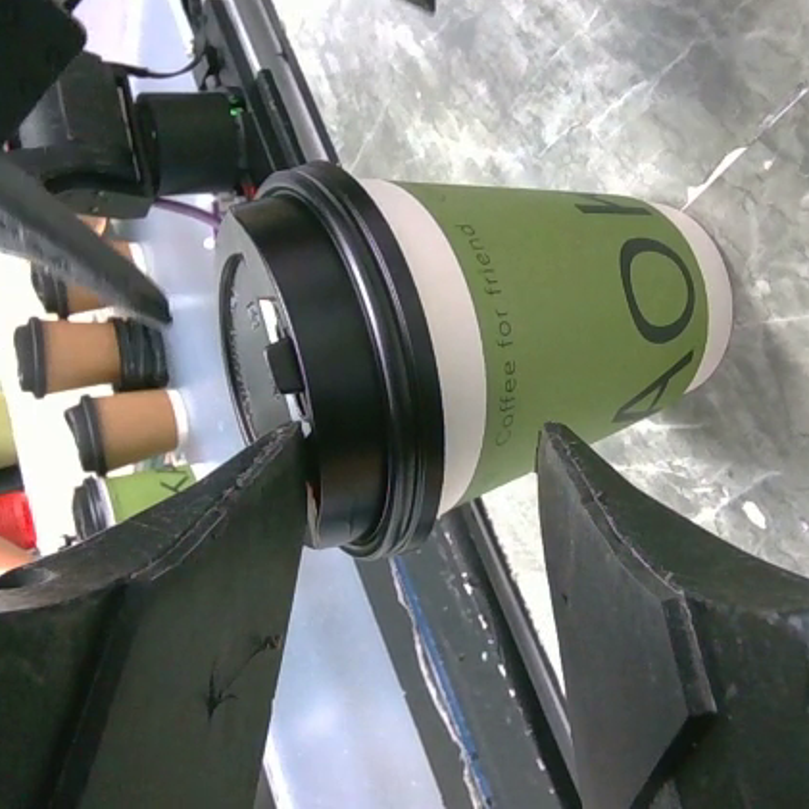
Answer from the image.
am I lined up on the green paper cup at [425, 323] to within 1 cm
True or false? False
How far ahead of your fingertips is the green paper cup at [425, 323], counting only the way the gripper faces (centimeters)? About 1.1 cm, forward only.
